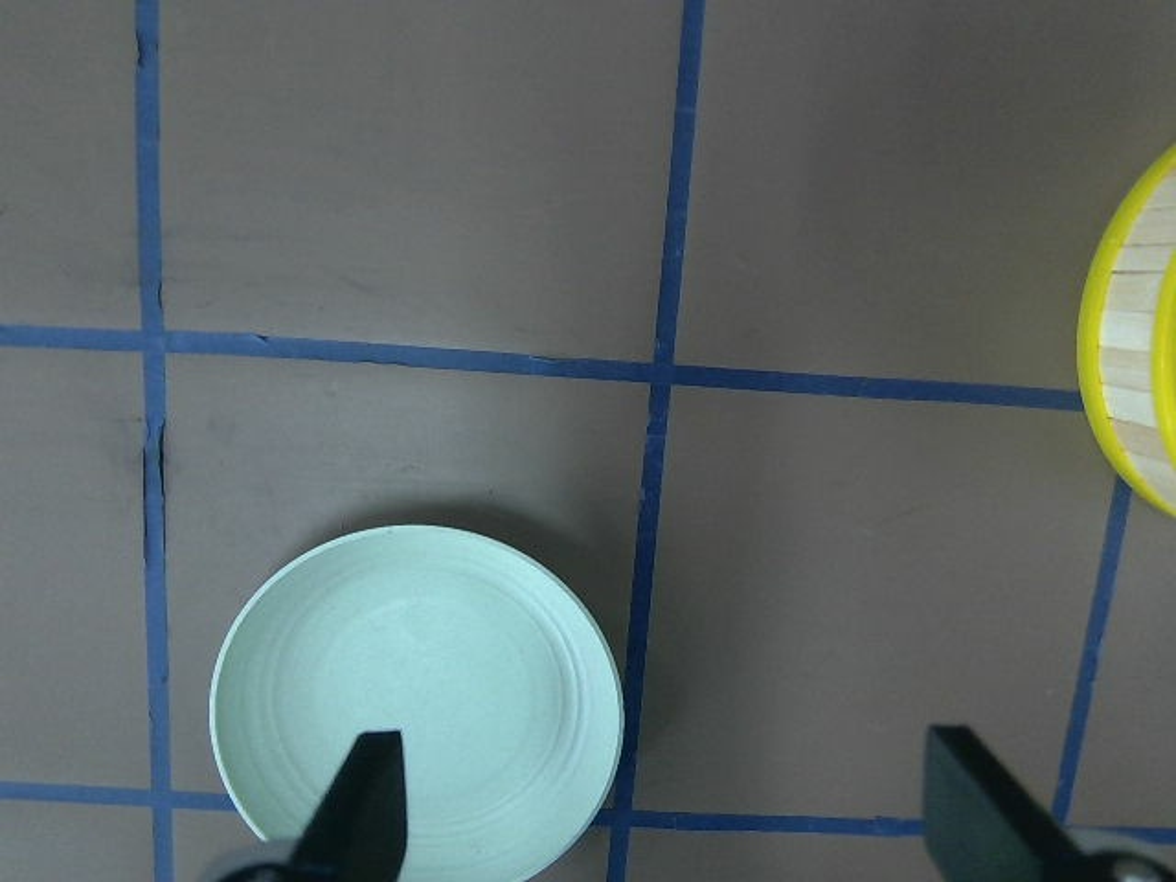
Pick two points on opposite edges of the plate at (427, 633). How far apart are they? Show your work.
True size: about 19.8 cm
Edge pixels: (224, 642), (616, 761)
Apparent size = sqrt((616 - 224)^2 + (761 - 642)^2) = 410 px
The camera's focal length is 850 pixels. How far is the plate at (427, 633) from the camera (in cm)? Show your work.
Distance from the camera = focal length * true size / apparent size = 850 * 19.8 / 410 = 41.0 cm
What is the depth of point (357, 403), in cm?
41.1
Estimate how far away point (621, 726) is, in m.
0.418
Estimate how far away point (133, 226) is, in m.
0.393
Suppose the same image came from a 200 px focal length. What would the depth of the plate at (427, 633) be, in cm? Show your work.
Distance from the camera = focal length * true size / apparent size = 200 * 19.8 / 410 = 9.7 cm
